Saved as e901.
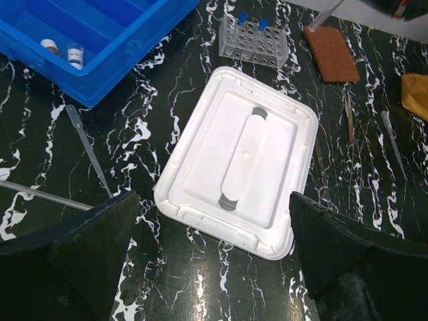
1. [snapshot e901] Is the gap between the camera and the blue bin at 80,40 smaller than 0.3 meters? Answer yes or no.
No.
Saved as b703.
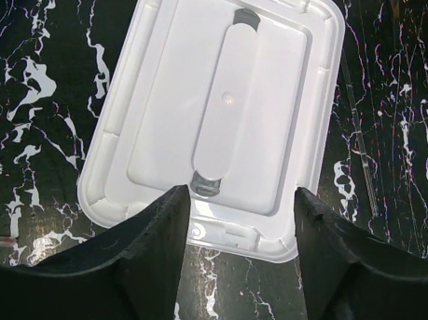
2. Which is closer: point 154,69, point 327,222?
point 327,222
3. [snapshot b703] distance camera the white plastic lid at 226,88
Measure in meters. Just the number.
0.366
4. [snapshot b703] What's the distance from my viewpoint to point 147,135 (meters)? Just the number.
0.344
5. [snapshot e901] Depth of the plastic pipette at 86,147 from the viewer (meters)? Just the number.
0.373
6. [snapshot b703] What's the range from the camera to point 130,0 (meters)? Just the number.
0.357
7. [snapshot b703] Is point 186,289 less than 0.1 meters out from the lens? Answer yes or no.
No.
